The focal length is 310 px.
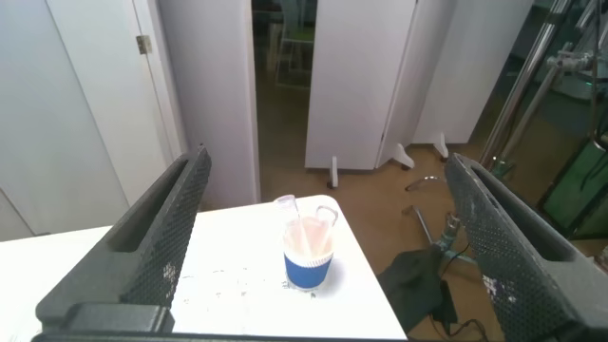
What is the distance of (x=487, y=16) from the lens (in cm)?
149.6

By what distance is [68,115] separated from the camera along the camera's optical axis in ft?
3.459

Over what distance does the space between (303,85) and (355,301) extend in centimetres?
229.1

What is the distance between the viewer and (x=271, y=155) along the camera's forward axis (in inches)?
72.45

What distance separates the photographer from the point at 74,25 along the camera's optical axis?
0.867 m

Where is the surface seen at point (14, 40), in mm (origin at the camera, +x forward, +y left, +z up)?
(891, 836, 390)

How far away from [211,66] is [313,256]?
2.694 ft

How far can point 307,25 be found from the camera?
98.60 inches

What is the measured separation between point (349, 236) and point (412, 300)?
0.691m

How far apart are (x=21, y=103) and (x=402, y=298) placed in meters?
1.420

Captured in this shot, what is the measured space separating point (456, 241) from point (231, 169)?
1028 millimetres

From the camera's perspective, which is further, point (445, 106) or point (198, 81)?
point (445, 106)

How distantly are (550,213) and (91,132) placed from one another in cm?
208.2

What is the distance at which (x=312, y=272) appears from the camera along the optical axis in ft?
1.338

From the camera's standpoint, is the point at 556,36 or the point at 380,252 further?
the point at 380,252

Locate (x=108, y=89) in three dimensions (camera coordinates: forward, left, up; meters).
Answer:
(0.987, 0.622, 0.273)

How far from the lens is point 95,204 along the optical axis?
130.5cm

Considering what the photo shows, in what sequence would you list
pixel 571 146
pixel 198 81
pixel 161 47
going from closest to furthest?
pixel 161 47 → pixel 198 81 → pixel 571 146

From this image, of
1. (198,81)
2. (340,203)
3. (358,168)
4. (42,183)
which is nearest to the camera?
(198,81)

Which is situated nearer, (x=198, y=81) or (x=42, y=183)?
(x=198, y=81)

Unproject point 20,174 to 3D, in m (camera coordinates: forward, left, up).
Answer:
(1.145, 1.056, 0.000)

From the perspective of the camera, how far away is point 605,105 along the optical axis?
1112 mm

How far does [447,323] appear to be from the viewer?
110.4cm
